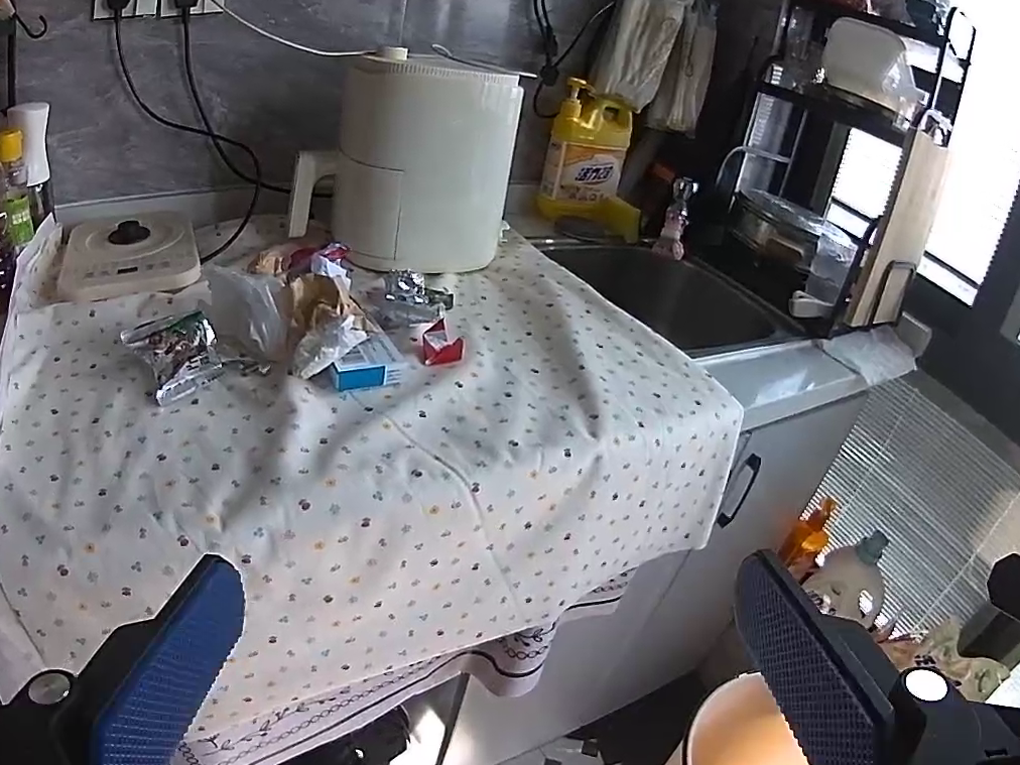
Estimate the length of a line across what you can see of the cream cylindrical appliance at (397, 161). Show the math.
True span ~ 20.4 cm
Opposite edges: (337, 150), (507, 182)
Span in pixels = sqrt((507 - 337)**2 + (182 - 150)**2) = 173 px
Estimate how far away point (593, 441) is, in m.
0.517
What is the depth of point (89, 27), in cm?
56.4
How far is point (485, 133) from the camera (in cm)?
66.2
